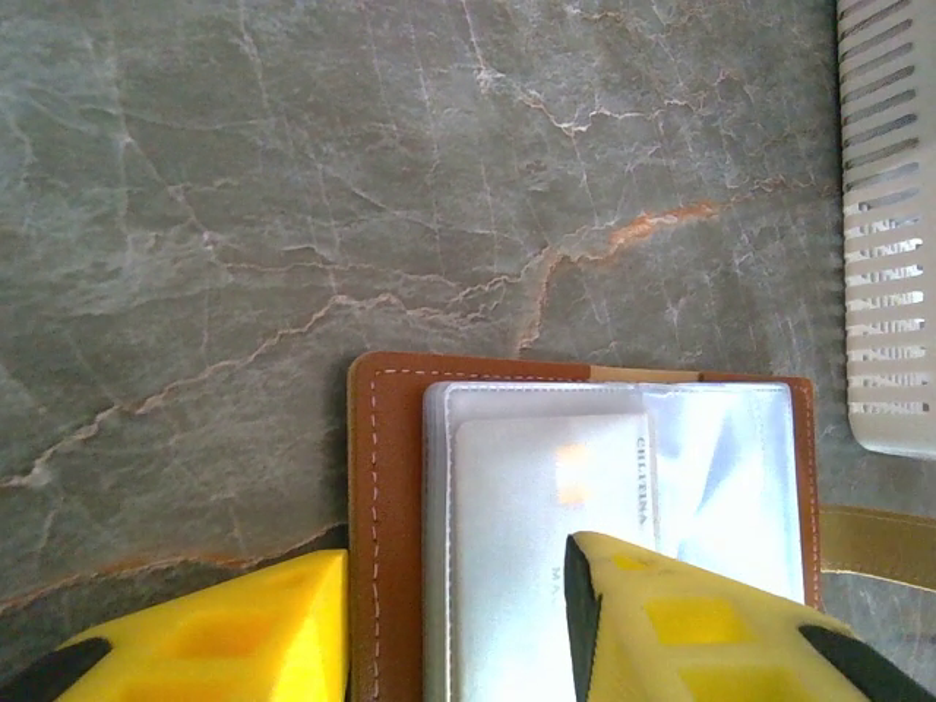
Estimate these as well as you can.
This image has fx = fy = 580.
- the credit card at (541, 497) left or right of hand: right
